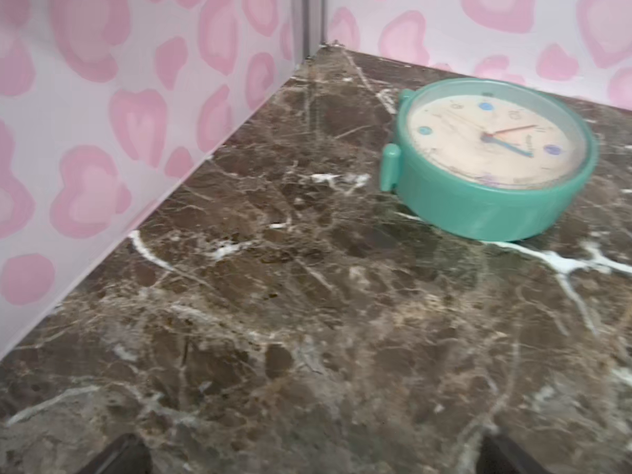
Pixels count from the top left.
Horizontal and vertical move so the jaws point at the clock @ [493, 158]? right: 11.1cm, up: 3.9cm
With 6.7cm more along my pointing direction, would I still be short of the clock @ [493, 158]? yes
